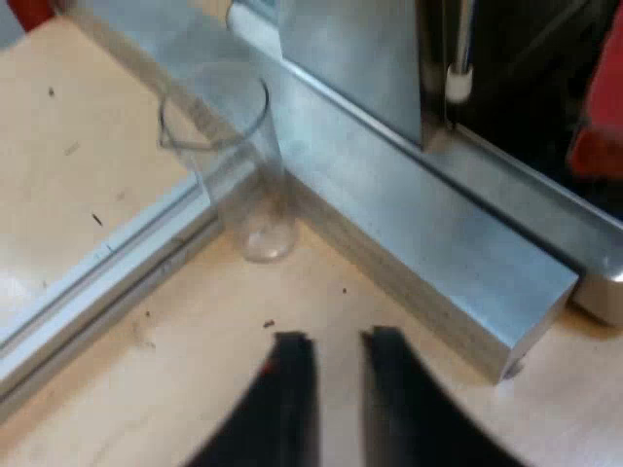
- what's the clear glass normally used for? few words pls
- holding drinks
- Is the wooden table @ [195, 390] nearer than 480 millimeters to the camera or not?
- Yes
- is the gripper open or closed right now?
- The gripper is open, with a gap between its two dark fingers.
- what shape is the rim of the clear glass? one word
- round
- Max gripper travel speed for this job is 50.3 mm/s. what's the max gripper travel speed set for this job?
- The max gripper travel speed is 50.3 mm/s.
